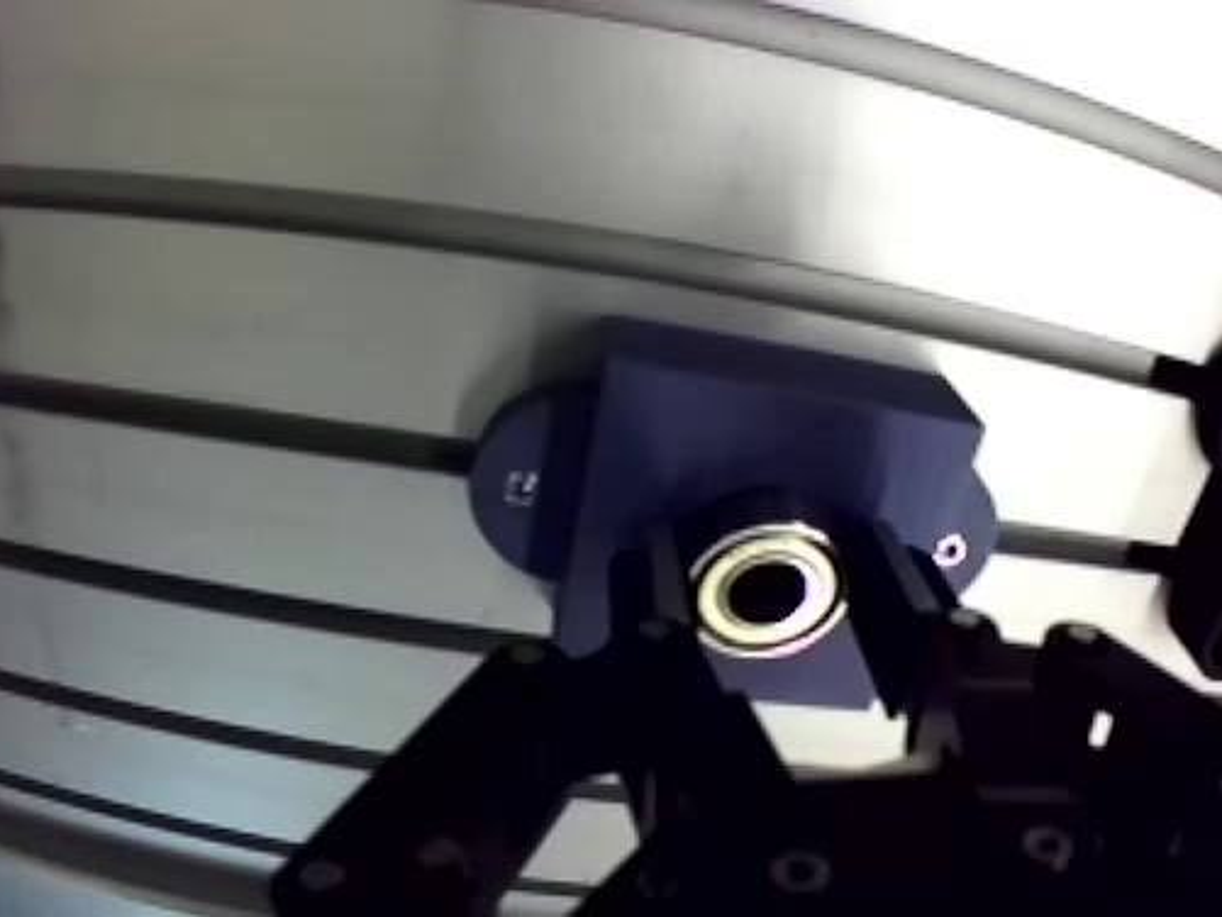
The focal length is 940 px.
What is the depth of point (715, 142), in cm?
16.9
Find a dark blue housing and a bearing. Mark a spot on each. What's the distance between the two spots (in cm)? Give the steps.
Dark blue housing: pixel (796, 449), depth ≈ 17.6 cm
Bearing: pixel (771, 591), depth ≈ 18.2 cm
Difference in the image plane ≈ 2.8 cm
Depth difference = 18.2 − 17.6 = 0.6 cm
Distance = √(difference in the image plane² + depth difference²) = √(2.8² + 0.6²) = 2.9 cm
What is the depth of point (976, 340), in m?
0.195
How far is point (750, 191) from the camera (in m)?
0.174
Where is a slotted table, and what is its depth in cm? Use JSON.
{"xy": [189, 320], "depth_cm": 18.5}
